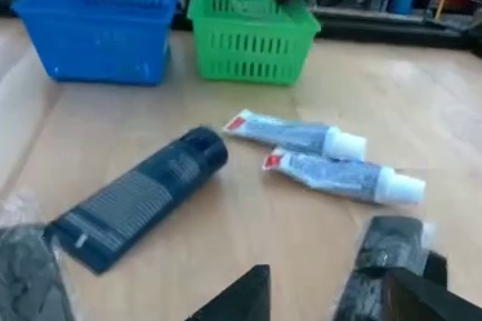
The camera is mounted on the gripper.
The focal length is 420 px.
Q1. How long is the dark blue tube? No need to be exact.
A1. 10 cm.

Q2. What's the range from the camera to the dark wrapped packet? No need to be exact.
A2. 19 cm.

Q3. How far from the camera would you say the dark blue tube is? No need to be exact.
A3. 21 cm.

